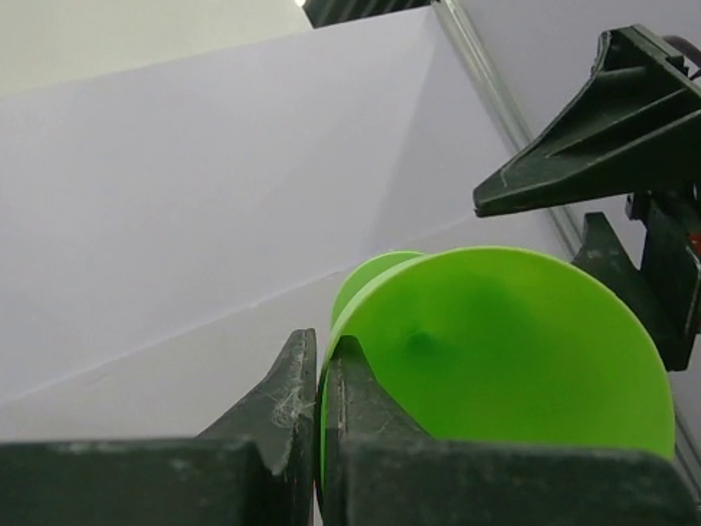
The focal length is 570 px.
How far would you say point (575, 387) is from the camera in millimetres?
149

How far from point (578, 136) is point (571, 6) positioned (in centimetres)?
70.6

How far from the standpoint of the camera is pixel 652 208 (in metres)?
0.25

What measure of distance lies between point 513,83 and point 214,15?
488mm

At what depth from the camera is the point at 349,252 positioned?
2.528 ft

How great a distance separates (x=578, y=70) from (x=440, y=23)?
0.832 feet

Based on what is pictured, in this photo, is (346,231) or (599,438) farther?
(346,231)

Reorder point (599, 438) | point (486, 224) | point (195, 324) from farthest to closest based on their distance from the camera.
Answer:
point (486, 224)
point (195, 324)
point (599, 438)

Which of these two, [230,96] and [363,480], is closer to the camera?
[363,480]

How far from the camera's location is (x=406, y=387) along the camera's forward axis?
168 mm

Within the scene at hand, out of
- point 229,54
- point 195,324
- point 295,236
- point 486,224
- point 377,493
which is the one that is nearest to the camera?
point 377,493

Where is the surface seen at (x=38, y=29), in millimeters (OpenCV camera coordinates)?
(-433, -324, 771)

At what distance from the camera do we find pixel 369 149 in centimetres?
83.4

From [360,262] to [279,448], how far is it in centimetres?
69.8

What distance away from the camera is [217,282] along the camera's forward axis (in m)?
0.69

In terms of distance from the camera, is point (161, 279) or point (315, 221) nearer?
point (161, 279)

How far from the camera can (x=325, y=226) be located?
30.33 inches

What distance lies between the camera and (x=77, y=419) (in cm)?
58.5

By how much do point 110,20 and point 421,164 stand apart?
0.50 metres

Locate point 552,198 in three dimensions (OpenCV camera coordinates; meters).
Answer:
(0.070, -0.022, 0.198)

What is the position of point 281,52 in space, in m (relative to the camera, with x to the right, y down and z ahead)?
(-0.102, -0.307, 0.830)

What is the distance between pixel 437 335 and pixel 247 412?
88 millimetres

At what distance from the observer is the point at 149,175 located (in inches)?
27.59
